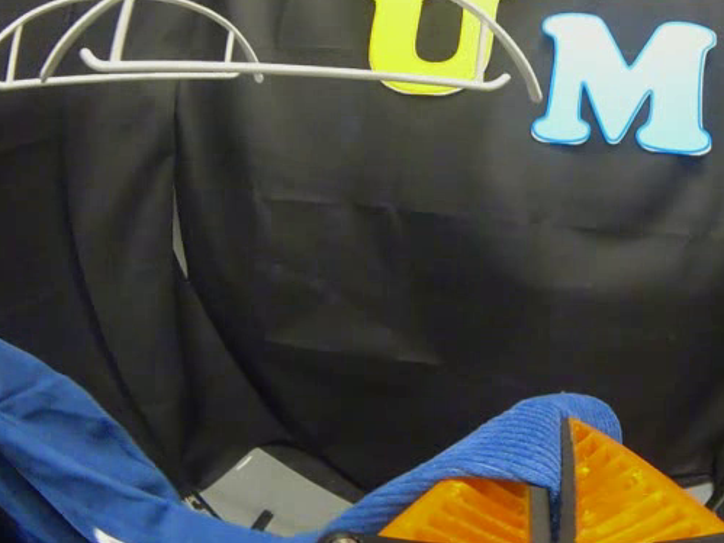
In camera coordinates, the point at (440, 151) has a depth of 879 mm.
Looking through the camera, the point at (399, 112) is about 895 mm away.
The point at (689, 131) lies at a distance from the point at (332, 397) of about 1081 mm.
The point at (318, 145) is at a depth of 990 mm.
